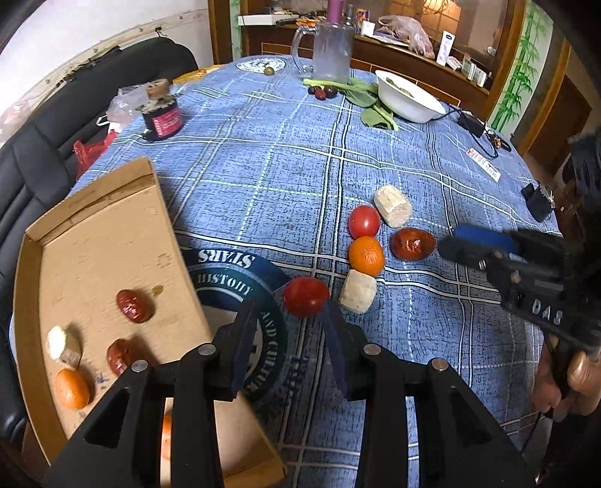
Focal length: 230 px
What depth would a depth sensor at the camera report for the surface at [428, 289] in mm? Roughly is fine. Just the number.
180
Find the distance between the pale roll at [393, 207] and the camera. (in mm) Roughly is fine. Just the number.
195
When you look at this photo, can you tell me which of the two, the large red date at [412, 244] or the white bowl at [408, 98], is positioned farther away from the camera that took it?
white bowl
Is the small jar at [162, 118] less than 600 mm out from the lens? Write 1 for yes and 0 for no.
1
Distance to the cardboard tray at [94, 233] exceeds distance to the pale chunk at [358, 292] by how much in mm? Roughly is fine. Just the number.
34
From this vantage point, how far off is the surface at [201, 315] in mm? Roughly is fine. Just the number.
129
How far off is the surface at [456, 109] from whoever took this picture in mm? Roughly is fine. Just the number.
415
